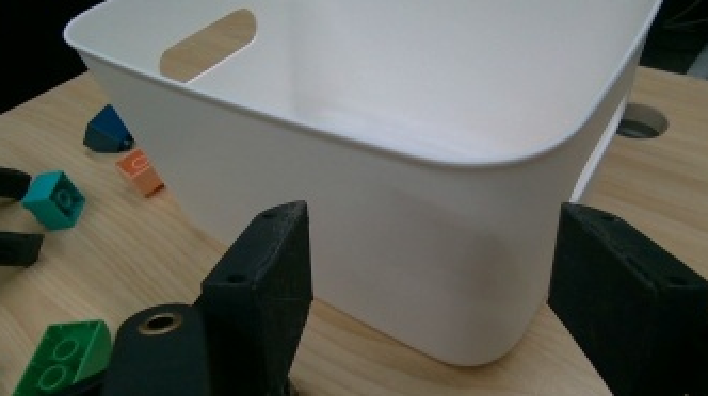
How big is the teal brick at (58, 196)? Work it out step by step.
Actual size ≈ 3.7 cm
Endpoints: (36, 219), (72, 183)
Apparent size = √((72 - 36)² + (219 - 183)²) = 51 px
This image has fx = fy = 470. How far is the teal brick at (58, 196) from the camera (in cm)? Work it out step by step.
Depth = focal length × actual size / apparent size = 470 × 3.7 / 51 = 34.1 cm
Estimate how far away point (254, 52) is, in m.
0.337
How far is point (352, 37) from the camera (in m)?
0.347
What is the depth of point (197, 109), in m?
0.182
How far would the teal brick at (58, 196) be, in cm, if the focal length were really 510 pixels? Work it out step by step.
Depth = focal length × actual size / apparent size = 510 × 3.7 / 51 = 37.0 cm
